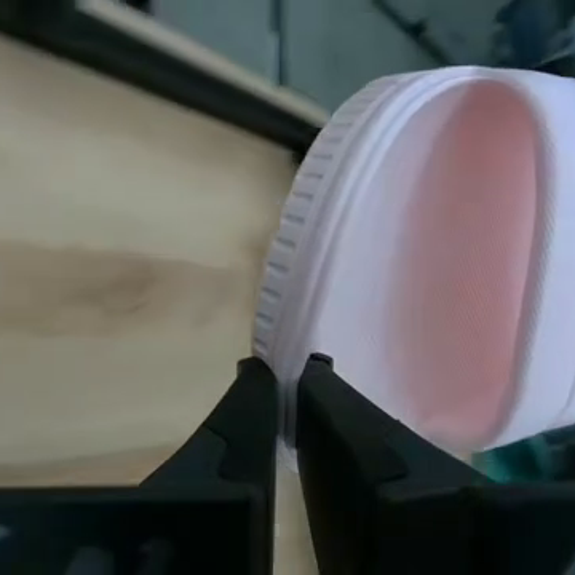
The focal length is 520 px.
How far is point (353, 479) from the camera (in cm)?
6.3
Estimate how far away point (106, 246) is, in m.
0.27
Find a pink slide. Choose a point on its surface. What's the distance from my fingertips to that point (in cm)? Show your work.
Where the fingertips would meet: pixel (281, 383), depth ≈ 11.0 cm
Pink slide: pixel (481, 254), depth ≈ 12.0 cm
Forward = object depth − fingertip depth = 12.0 − 11.0 = 1.0 cm
Right of the fingertips ≈ 4.8 cm
Down from the fingertips ≈ -2.8 cm
Distance = √(forward² + right² + down²) = √(1.0² + 4.8² + (-2.8)²) = 5.6 cm
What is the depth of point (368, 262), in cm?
11.5
